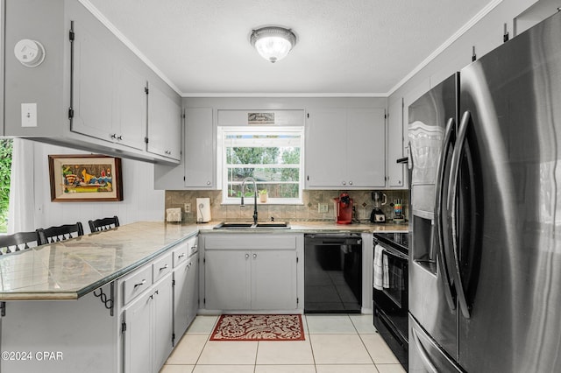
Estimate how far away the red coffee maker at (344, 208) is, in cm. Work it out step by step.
Edges: (342, 192), (345, 224)
True size: about 38.2 cm
Size in the image = sqrt((345 - 342)^2 + (224 - 192)^2) = 32 px
Focal length: about 300 px
Distance from the camera = focal length * true size / size in the image = 300 * 38.2 / 32 = 358.1 cm
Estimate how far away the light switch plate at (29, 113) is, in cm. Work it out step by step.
Edges: (28, 103), (28, 127)
True size: about 12.9 cm
Size in the image = 127 - 103 = 24 px
Distance from the camera = focal length * true size / size in the image = 300 * 12.9 / 24 = 161.2 cm
